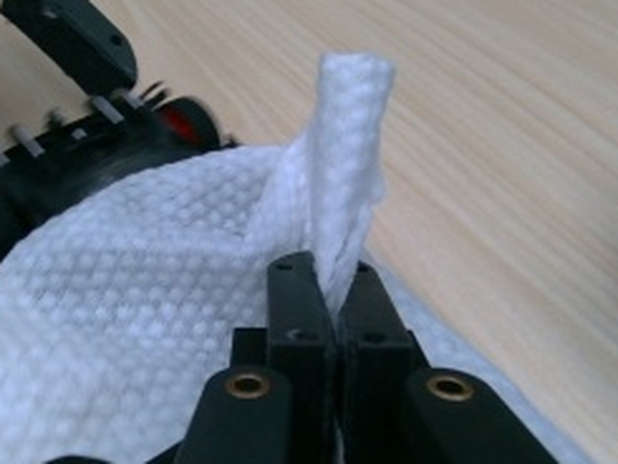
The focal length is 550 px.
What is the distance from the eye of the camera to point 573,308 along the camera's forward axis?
16.3 centimetres

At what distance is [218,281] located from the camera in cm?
10.9

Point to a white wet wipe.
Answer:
(107, 334)

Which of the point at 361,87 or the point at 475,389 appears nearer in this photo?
the point at 475,389

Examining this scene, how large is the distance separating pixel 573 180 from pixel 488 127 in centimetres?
3.5

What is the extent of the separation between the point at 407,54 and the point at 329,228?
6.26 inches

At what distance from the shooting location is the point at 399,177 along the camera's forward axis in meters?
0.190

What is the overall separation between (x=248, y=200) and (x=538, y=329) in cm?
9.2

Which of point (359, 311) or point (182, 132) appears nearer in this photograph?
point (359, 311)

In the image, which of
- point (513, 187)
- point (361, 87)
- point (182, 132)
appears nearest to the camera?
point (361, 87)

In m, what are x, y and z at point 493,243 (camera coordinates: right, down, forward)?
(0.057, 0.004, 0.176)

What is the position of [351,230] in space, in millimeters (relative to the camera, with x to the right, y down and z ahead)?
(8, 0, 102)

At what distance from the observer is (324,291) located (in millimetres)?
97

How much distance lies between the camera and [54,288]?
10.3cm

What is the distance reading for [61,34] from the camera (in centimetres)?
14.2

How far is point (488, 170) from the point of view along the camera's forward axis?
19.7 cm

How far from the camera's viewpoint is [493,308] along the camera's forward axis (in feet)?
0.525

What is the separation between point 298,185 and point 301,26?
0.512ft
